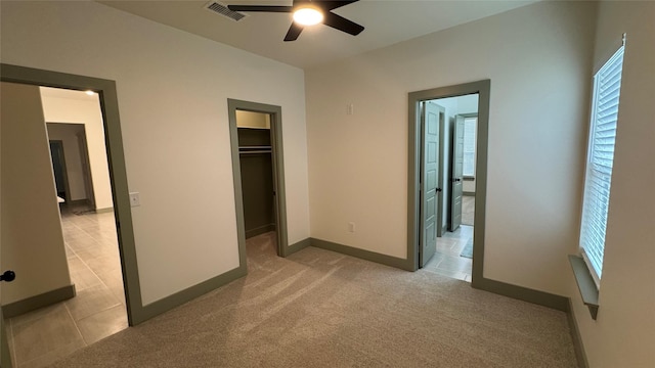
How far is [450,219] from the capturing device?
16.4 ft

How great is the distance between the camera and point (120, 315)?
2656mm

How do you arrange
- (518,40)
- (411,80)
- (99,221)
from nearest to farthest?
(518,40) → (411,80) → (99,221)

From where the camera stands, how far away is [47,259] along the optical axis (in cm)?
281

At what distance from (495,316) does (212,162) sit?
3.19 meters

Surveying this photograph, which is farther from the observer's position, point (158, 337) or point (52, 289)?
point (52, 289)

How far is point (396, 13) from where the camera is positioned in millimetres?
2469

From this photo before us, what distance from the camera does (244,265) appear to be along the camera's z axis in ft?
11.1

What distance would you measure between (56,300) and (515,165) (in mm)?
4882

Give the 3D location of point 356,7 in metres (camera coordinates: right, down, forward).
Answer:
(0.25, -1.50, 2.32)

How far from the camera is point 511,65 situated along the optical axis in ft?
8.32

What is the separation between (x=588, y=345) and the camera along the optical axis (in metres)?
1.75

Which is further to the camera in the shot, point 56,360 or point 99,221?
point 99,221

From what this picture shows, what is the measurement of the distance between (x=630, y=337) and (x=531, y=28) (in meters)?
2.45

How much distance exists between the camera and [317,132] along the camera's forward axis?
4.03m

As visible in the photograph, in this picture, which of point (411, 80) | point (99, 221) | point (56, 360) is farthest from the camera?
point (99, 221)

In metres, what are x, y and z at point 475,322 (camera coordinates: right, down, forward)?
(1.29, 1.21, 2.38)

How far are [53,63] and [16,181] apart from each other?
1.45m

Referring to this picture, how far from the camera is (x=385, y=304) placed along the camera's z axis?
2705mm

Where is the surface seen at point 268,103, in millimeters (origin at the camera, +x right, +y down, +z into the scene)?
(-769, -1050, 3559)

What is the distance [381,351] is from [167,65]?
10.3 ft

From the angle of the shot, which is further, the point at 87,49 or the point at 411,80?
the point at 411,80

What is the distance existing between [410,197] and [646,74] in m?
2.27
